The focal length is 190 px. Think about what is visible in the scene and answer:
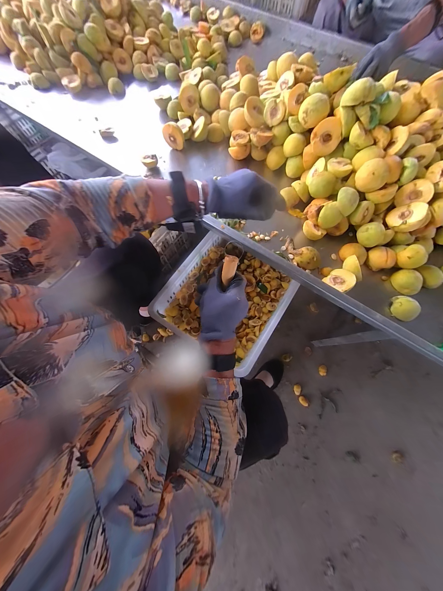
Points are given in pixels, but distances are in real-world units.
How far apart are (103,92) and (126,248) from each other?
76.2 centimetres

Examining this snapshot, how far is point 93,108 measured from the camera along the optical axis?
75.7cm

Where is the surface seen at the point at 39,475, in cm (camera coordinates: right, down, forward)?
(-12.7, 12.5, 13.1)

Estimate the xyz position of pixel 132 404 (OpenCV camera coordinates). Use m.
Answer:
(-0.107, 0.130, 0.224)

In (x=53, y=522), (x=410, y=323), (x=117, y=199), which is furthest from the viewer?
(x=410, y=323)

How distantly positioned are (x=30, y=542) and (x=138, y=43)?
52.90 inches

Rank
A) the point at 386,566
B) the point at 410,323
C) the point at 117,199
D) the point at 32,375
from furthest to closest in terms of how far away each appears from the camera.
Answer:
the point at 386,566, the point at 410,323, the point at 117,199, the point at 32,375

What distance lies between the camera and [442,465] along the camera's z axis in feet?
3.537

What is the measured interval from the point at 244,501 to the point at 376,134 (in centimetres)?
121.2

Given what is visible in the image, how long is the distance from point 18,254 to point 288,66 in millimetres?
878

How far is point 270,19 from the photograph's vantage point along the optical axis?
2.832ft

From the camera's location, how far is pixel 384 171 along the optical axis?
16.69 inches

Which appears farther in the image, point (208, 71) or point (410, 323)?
point (208, 71)

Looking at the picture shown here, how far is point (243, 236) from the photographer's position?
0.469 m

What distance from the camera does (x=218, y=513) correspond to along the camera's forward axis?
22.6cm

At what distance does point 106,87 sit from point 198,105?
0.422 metres

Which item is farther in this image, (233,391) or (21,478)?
(233,391)

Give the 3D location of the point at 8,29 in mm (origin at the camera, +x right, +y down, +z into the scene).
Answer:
(-843, -1051, 740)

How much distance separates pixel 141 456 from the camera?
192 millimetres

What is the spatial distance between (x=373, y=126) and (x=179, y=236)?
671 mm

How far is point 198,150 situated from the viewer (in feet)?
2.289

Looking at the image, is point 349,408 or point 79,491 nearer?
point 79,491

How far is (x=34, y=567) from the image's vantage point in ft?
0.332
